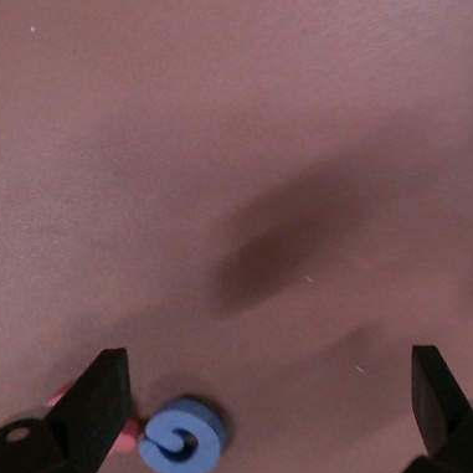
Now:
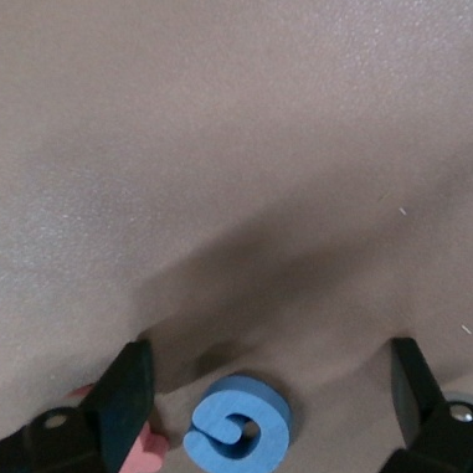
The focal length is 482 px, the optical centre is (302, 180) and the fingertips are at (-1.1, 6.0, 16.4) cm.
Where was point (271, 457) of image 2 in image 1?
[206, 462]
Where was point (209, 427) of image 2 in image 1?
[159, 438]
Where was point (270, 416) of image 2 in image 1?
[206, 432]
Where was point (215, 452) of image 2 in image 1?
[163, 457]
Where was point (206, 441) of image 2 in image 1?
[156, 448]
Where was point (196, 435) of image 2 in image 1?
[149, 444]
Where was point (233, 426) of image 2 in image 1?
[178, 438]
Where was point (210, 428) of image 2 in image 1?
[159, 439]
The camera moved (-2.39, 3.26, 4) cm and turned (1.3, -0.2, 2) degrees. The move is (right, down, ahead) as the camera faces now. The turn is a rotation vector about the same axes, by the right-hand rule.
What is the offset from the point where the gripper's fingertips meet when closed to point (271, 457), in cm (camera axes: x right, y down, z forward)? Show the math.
Match in image 1: (206, 462)
Lens distortion: small
Without the rotation = (206, 462) rotated by (-1.3, 0.2, -2) degrees = (217, 480)
Parallax in x = 217 − 271 = -54 px
Pixels from centre = 217 − 302 = -85 px
Depth = (focal length × move right − pixels from centre × move ahead) / parallax = (482 × (-2.39) − (-85) × 4) / (-54) = (-1151.98 − (-340)) / (-54) = -811.98 / (-54) = 15.0 cm
Right of the camera = (x − centre x) × depth / focal length = (271 − 302) × 15.0 / 482 = -1.0 cm
Down from the camera = (y − centre y) × depth / focal length = (457 − 180) × 15.0 / 482 = 8.6 cm
Offset = (right, down, depth) − fingertips = (-1.0, 8.6, 15.0) − (-1.1, 6.0, 16.4) = (0.1, 2.6, -1.4) cm
Would the fingertips close on that exact spot? no
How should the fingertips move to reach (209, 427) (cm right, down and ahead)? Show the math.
Match in image 1: (159, 438)
Lens distortion: small
Without the rotation = (159, 438) rotated by (-1.3, 0.2, -2) degrees = (168, 457)
Parallax in x = 168 − 209 = -41 px
Pixels from centre = 168 − 302 = -134 px
Depth = (focal length × move right − pixels from centre × move ahead) / parallax = (482 × (-2.39) − (-134) × 4) / (-41) = (-1151.98 − (-536)) / (-41) = -615.98 / (-41) = 15.0 cm
Right of the camera = (x − centre x) × depth / focal length = (209 − 302) × 15.0 / 482 = -2.9 cm
Down from the camera = (y − centre y) × depth / focal length = (427 − 180) × 15.0 / 482 = 7.7 cm
Offset = (right, down, depth) − fingertips = (-2.9, 7.7, 15.0) − (-1.1, 6.0, 16.4) = (-1.8, 1.7, -1.4) cm
Would the fingertips close on that exact spot? maybe
